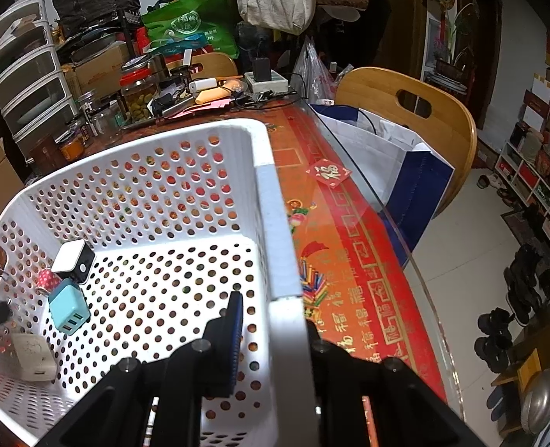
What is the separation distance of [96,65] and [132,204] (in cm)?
97.8

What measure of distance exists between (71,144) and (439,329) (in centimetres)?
80.4

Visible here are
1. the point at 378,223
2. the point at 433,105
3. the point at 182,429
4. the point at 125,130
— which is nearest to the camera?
the point at 182,429

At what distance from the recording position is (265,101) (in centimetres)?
52.9

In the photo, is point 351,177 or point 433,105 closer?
point 351,177

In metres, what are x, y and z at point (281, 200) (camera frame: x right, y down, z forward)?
(0.003, -0.010, 0.102)

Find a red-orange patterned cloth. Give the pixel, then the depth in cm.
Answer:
(339,242), 24.6 cm

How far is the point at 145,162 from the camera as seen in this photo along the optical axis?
0.176 meters

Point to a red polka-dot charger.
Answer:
(48, 281)

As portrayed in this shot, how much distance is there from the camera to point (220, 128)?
16.5 cm

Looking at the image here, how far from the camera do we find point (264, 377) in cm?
14.8

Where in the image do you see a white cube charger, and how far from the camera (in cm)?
(72, 260), 19.2 cm

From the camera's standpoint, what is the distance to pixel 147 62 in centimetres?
45.6

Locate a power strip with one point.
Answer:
[269, 87]

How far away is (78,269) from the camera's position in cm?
19.4

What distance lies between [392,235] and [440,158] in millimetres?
267

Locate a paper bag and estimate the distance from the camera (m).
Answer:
[389, 153], 0.408 m

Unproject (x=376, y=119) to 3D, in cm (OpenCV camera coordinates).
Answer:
(25.5, -25.9, 51.6)

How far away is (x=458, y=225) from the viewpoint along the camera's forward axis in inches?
49.76

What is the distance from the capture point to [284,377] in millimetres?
61

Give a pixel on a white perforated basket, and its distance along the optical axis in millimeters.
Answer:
(144, 141), 165 millimeters

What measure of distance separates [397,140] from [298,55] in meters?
0.474

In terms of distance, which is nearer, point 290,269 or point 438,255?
point 290,269
